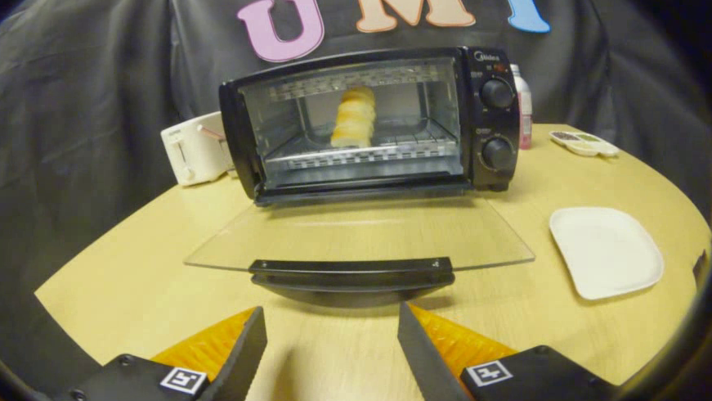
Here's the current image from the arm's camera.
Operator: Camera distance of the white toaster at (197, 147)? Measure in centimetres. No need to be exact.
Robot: 48
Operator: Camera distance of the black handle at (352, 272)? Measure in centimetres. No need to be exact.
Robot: 16
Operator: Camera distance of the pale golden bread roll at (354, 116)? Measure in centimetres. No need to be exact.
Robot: 32
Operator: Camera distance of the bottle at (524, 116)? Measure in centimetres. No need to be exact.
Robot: 43
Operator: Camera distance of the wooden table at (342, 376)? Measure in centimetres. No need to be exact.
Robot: 13
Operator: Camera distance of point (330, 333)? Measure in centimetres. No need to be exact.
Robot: 17
